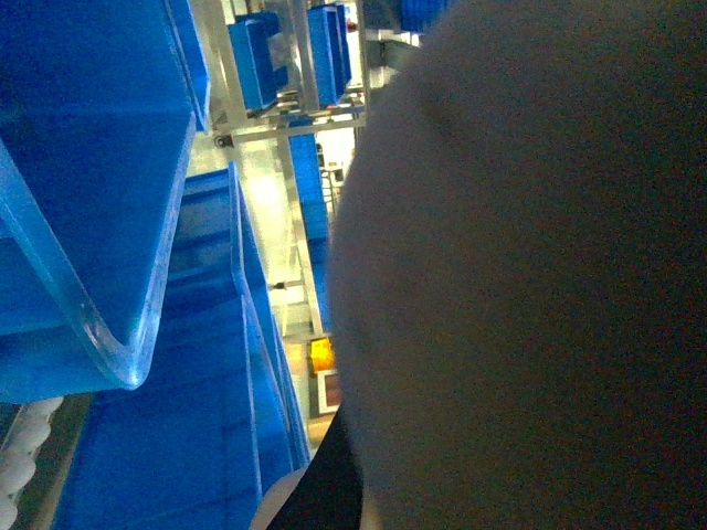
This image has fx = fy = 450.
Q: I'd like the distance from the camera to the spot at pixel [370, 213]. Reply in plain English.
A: Roughly 0.062 m from the viewpoint.
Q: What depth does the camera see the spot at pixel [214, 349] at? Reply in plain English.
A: I'd say 0.528 m.
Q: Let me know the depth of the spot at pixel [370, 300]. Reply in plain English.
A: Roughly 0.062 m.
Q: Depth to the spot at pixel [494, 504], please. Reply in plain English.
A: 0.051 m.
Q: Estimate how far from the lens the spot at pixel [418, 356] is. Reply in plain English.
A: Somewhere near 0.057 m.
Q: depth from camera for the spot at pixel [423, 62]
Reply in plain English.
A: The camera is 0.061 m from the spot at pixel [423, 62].
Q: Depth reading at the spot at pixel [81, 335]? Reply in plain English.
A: I'd estimate 0.185 m.
